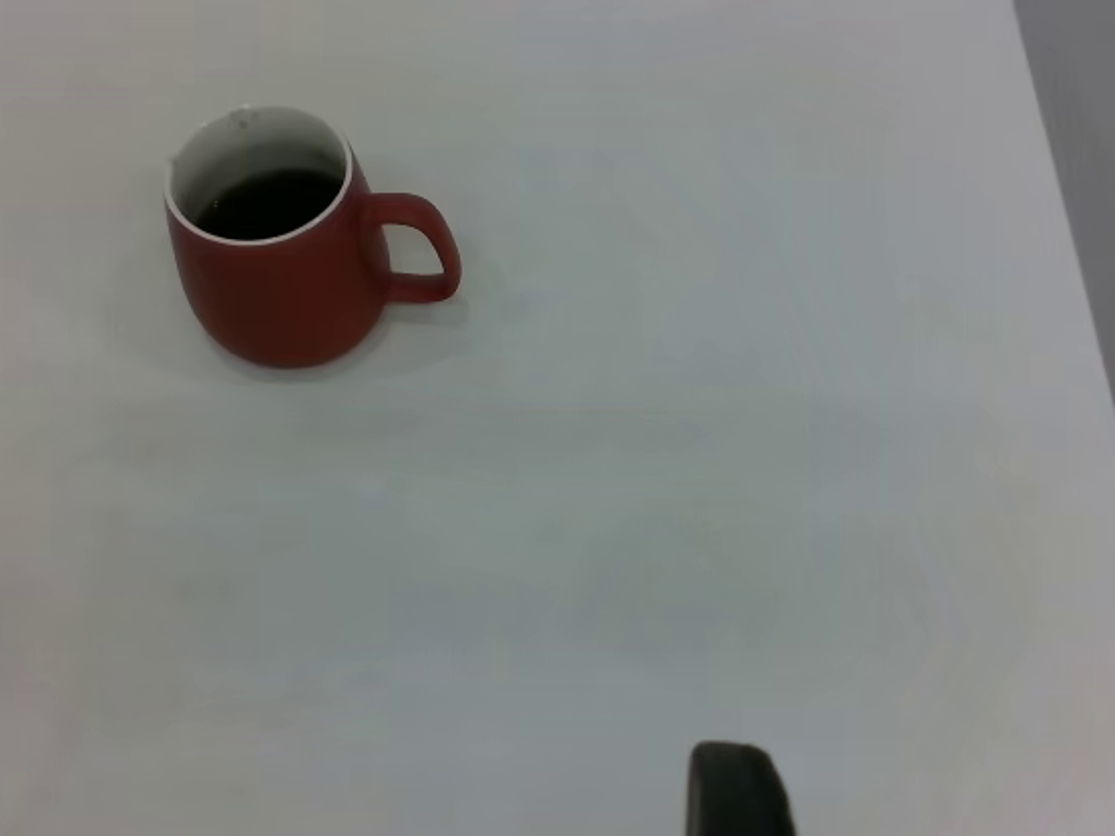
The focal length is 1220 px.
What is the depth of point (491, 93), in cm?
66.2
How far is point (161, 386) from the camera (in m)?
0.569
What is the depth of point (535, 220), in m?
0.620
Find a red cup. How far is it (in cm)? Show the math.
Pixel: (286, 282)
Opposite edges: (233, 111), (361, 341)
Apparent span = sqrt((361 - 233)^2 + (341 - 111)^2) = 263 px
Actual span: about 11.5 cm
Distance from the camera = focal length * actual span / apparent span = 1220 * 11.5 / 263 = 53.3 cm
